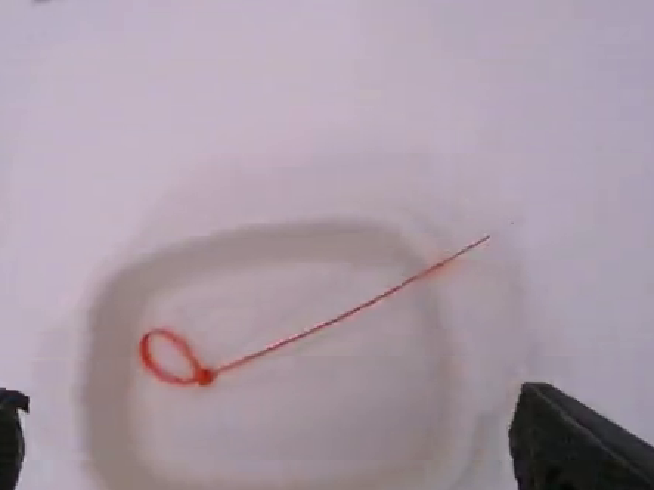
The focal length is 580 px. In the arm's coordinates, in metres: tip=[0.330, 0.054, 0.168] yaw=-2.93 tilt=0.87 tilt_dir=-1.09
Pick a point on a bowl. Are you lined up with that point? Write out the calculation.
Bowl: at (355, 428)
Going straight down, the gripper lands at: (401, 431)
Offset right in the picture ~ -0.022 m
Offset up in the picture ~ 0.002 m
Picture right, in the arm's axes = (cos(yaw), sin(yaw)) = (cos(-2.93), sin(-2.93)) = (-0.978, -0.210)
Picture up, in the arm's axes = (-sin(yaw), cos(yaw)) = (0.210, -0.978)
Move = offset right * picture right + offset up * picture up = -0.022 * (-0.978, -0.210) + 0.002 * (0.210, -0.978) = (0.022, 0.003) m
Goal = tip + move = (0.330, 0.054) + (0.022, 0.003) = (0.352, 0.057) m
Length of the move = sqrt(0.022**2 + 0.003**2) = 0.022 m
Lined up (within 0.02 m)? 0.022 >= 0.02, so no
